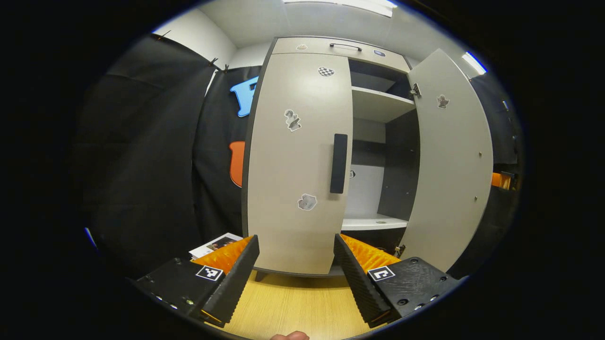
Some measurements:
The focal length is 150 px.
> Please report the distance between the lens and pixel (289, 216). Roughly is fine.
372 millimeters
> I want to know how far pixel (426, 144) is from the camera. Roughly is fine.
337 millimeters
> How far is pixel (256, 170) from me, looking through this camera? Roughly is fine.
368 millimeters
> Relative to pixel (280, 163), how far back does pixel (257, 64) sit? Roughly is fine.
513 millimeters
> In terms of distance to the camera, which is greater: pixel (263, 167) or pixel (407, 184)?
Pixel (407, 184)
> Roughly how far is pixel (407, 184) from pixel (289, 216) in the actual scene? Roughly is fine.
429 millimeters
> Between pixel (426, 144) and pixel (256, 170), what's the distance? Roughly is fine.
500 millimeters
